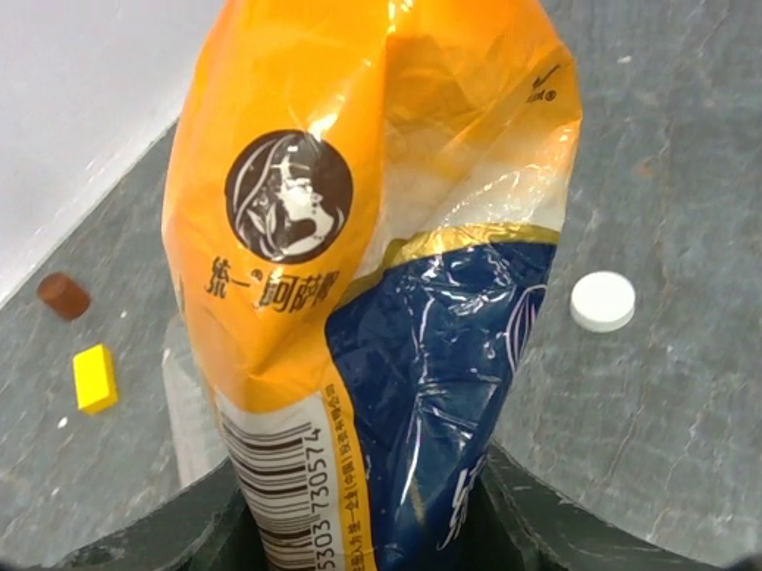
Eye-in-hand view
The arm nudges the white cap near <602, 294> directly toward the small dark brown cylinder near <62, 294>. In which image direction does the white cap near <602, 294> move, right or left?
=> Left.
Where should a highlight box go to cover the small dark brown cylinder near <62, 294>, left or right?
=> Left.
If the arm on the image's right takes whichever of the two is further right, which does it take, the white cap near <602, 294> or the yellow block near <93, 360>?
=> The white cap.
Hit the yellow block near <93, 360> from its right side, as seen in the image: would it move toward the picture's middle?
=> No.
